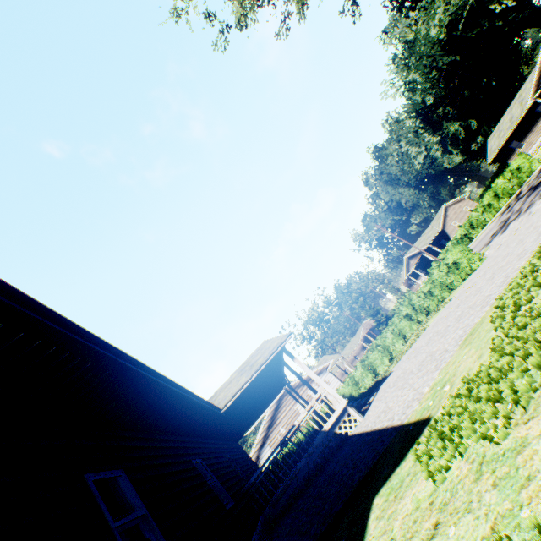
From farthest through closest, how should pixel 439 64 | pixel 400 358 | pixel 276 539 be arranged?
pixel 439 64 → pixel 400 358 → pixel 276 539

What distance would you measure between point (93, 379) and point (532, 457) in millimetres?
5192

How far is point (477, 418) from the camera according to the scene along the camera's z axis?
9.75ft

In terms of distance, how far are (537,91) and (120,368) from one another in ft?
157

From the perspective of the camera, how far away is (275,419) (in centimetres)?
2503

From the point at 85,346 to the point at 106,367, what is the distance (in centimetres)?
71

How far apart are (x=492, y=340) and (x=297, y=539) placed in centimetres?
559

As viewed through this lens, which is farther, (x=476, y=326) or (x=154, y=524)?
(x=476, y=326)

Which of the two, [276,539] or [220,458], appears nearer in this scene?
[276,539]

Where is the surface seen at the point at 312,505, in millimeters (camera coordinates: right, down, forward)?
(1059, 5960, 6848)

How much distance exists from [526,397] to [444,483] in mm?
1197

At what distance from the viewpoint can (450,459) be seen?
293 cm

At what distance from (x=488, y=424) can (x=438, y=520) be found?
3.42ft

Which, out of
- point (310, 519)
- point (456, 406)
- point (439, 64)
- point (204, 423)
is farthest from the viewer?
point (439, 64)

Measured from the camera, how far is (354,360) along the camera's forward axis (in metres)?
73.9

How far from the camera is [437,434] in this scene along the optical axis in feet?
11.7

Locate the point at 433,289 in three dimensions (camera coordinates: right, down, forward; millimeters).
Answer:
(13808, 1614, 22953)

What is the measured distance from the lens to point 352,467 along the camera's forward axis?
640 cm

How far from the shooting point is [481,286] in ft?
36.4

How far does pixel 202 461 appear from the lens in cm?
863

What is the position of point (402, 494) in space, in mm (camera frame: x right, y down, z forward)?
(1671, 2834, 3416)

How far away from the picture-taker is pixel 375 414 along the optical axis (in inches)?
358

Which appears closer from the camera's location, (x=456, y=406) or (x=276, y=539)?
(x=456, y=406)
